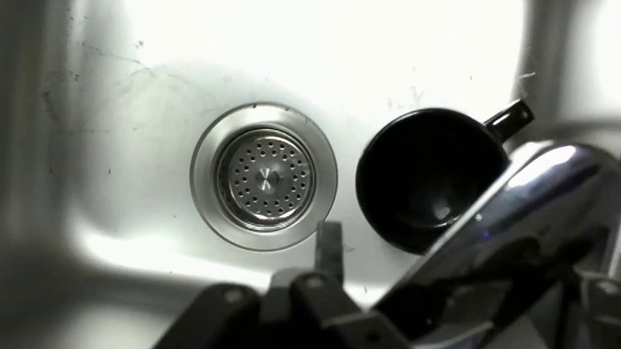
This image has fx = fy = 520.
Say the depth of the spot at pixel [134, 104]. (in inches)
16.9 inches
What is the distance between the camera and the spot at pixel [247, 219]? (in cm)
42.3 centimetres
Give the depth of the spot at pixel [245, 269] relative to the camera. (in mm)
423 millimetres
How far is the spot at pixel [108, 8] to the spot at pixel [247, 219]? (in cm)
20.2 centimetres
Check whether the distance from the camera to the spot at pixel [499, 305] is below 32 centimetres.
yes
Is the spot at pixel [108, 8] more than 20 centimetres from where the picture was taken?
yes
